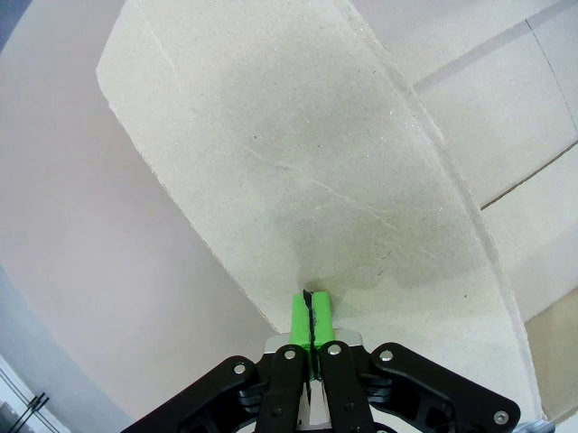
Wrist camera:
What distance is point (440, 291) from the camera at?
0.124 m

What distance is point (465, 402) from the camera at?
0.068 m

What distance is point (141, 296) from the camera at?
0.279 m

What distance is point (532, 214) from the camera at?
0.192 m

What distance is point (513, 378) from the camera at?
0.133 m

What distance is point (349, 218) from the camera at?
0.123 m

